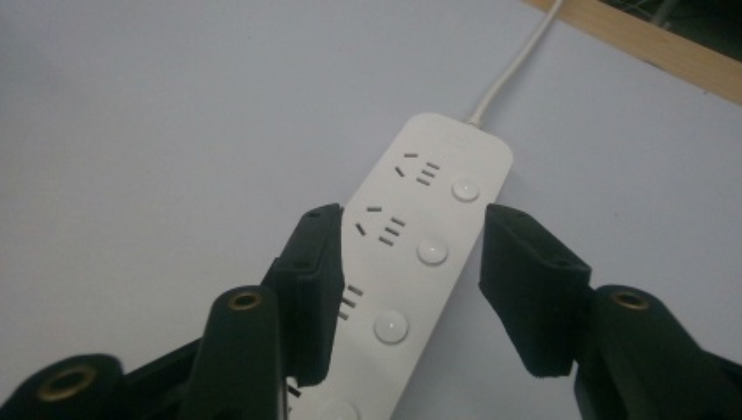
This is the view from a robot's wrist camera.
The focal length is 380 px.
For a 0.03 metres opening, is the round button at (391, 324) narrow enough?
Yes.
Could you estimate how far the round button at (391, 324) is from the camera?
166 millimetres.
